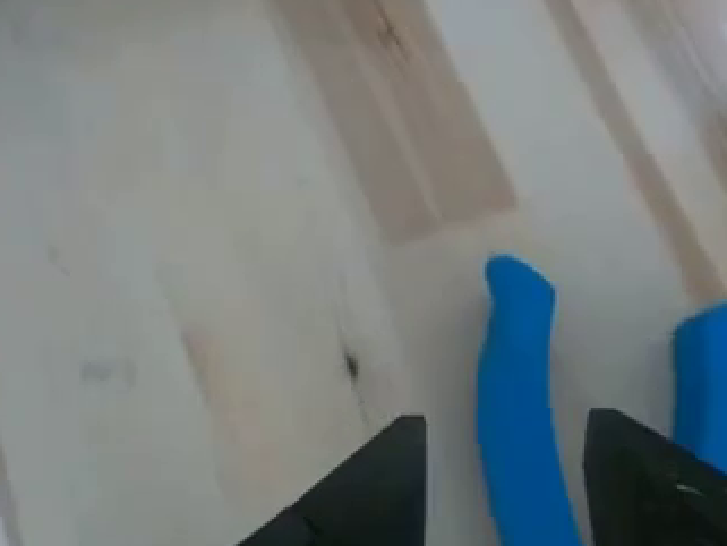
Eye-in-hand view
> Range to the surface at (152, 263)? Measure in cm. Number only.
17.8
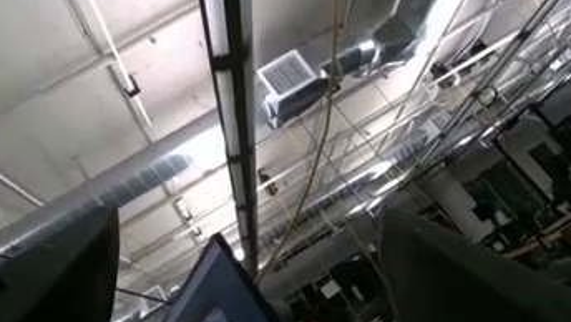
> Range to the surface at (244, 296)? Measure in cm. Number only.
106.1
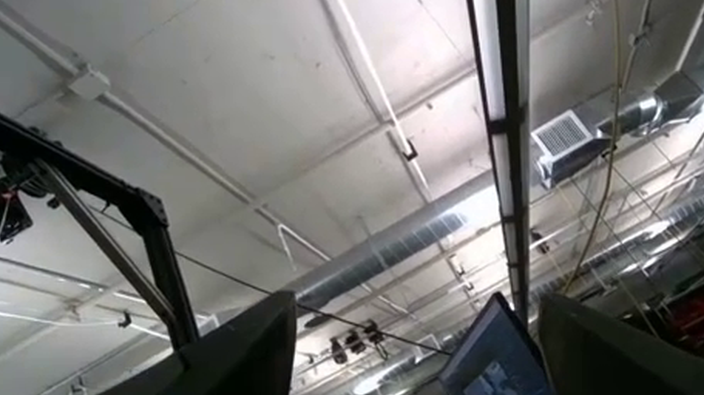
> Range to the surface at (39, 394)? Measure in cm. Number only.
412.3
